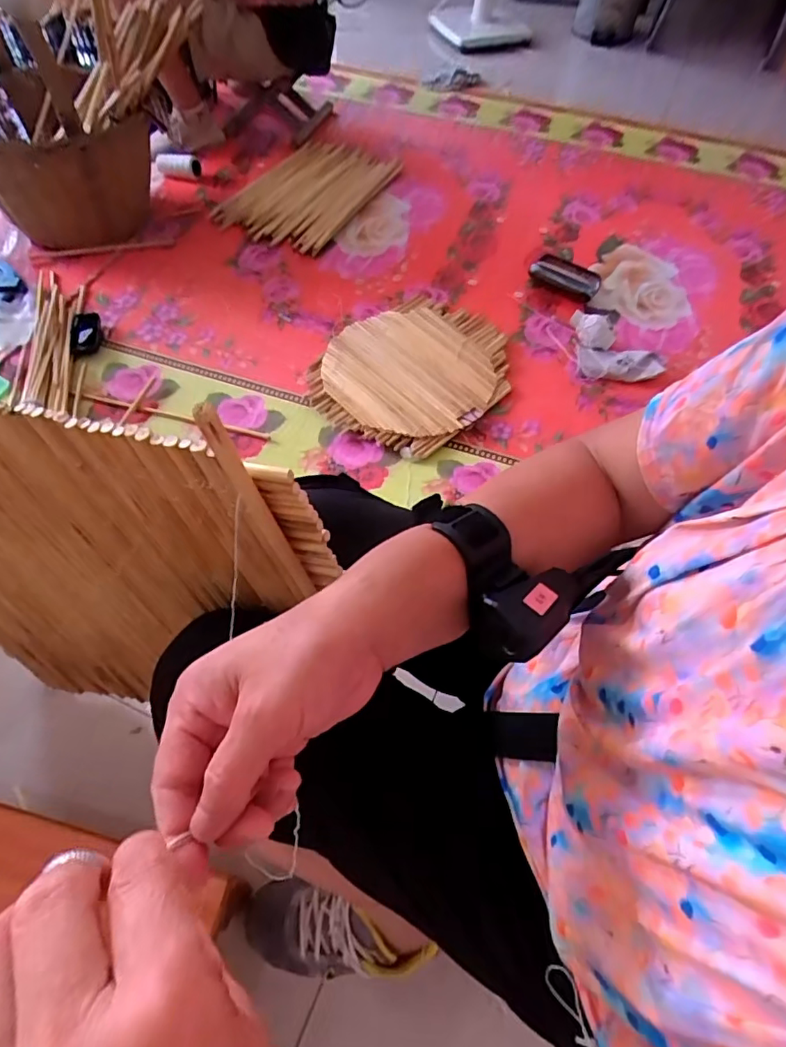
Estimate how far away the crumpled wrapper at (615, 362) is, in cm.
111.8
